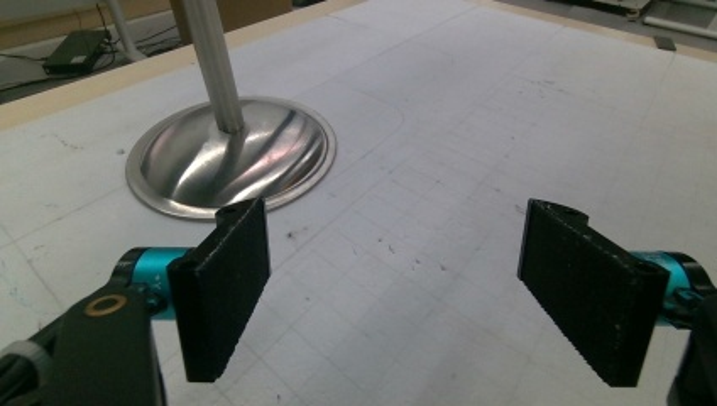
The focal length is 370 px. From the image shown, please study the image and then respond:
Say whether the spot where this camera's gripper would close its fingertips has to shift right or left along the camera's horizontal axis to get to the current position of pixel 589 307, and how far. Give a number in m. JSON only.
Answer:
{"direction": "right", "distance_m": 0.040}

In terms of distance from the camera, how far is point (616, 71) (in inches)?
15.69

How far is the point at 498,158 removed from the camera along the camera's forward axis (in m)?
0.279

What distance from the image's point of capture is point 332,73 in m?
0.370

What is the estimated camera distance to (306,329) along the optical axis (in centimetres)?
17.7

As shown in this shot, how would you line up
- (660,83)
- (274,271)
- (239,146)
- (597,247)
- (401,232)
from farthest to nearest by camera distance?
(660,83), (239,146), (401,232), (274,271), (597,247)

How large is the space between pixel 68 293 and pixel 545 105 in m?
0.381

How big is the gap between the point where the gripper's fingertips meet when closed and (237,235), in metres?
0.048

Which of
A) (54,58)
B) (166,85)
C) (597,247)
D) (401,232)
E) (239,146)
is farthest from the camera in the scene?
(54,58)

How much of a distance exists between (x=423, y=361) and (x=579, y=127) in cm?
25.7

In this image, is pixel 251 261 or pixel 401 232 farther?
pixel 401 232

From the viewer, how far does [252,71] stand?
1.209 ft

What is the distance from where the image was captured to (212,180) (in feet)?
0.793

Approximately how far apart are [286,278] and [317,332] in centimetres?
3.5

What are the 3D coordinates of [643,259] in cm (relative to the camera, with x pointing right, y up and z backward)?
(5.6, -1.1, -7.2)

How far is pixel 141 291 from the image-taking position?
67 millimetres

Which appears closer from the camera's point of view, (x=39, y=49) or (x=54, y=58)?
(x=54, y=58)

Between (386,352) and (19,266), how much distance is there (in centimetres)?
20.1

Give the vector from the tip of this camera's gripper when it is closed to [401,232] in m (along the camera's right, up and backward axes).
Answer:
(0.016, -0.010, -0.109)

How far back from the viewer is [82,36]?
186.5cm

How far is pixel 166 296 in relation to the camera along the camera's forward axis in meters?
0.071

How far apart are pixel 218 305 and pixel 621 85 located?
0.447 meters

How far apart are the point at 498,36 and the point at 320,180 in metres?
0.347

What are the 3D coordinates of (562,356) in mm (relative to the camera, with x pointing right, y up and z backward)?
(95, -72, -171)

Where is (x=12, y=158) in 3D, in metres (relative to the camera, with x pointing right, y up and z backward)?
(-0.248, 0.032, -0.262)

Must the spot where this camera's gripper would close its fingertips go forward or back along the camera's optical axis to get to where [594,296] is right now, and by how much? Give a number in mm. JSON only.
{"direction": "back", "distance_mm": 37}

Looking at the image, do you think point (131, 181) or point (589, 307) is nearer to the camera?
point (589, 307)
